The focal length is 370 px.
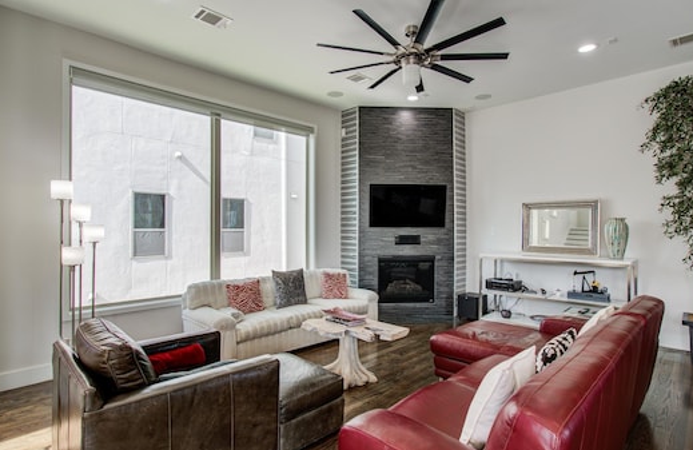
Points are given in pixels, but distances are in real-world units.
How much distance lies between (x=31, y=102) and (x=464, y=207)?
524 centimetres

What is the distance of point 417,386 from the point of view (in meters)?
3.08

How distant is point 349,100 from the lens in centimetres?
534

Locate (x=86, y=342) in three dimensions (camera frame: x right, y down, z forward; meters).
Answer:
(-1.17, 0.53, 1.71)

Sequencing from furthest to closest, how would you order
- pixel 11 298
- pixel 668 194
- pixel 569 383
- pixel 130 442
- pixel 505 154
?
pixel 505 154
pixel 668 194
pixel 11 298
pixel 130 442
pixel 569 383

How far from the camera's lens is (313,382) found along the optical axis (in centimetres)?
227

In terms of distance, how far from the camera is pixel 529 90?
4.76 m

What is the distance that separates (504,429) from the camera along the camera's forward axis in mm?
1024

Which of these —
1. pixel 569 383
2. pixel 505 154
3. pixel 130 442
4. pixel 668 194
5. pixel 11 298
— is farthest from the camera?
pixel 505 154

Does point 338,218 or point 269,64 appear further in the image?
point 338,218

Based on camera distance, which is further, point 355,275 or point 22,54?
point 355,275

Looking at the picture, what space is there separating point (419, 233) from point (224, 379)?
4.12 meters

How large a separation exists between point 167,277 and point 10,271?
129 cm

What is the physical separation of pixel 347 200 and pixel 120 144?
2.99 metres

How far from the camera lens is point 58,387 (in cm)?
190

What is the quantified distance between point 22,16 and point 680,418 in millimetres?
6097

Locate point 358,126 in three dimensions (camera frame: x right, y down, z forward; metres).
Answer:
(0.19, -1.49, 5.54)

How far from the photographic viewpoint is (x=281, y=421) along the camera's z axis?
2090 millimetres

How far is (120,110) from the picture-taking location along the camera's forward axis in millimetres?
3895

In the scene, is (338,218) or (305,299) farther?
(338,218)

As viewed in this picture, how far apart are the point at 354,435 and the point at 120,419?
36.9 inches

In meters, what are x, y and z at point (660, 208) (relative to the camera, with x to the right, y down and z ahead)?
(3.57, -0.18, 4.01)

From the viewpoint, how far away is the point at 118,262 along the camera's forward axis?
3.87m
